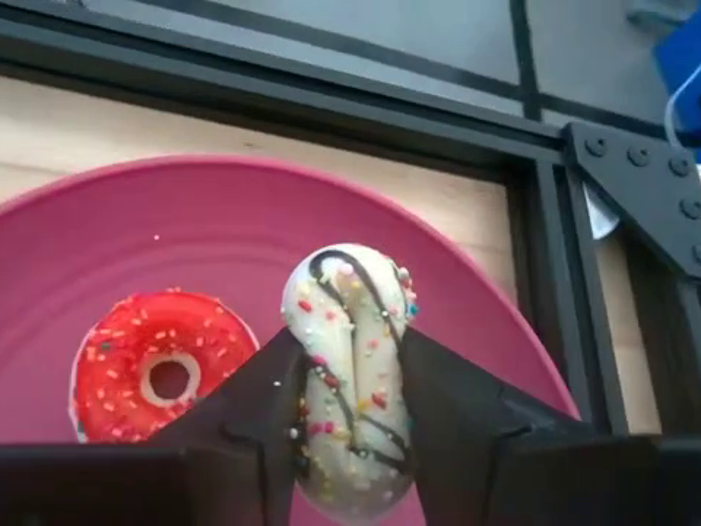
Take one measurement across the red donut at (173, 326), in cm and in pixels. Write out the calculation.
Actual size ≈ 4.5 cm
Opposite edges: (72, 415), (223, 304)
Size in the image = sqrt((223 - 72)^2 + (415 - 304)^2) = 187 px
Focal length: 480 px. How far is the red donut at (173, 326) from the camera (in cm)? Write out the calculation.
Depth = focal length * actual size / size in the image = 480 * 4.5 / 187 = 11.6 cm
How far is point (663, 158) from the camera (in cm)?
20.1
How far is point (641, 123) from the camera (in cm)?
151.5
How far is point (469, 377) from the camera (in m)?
0.079
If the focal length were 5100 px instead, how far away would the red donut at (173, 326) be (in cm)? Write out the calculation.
Depth = focal length * actual size / size in the image = 5100 * 4.5 / 187 = 122.7 cm
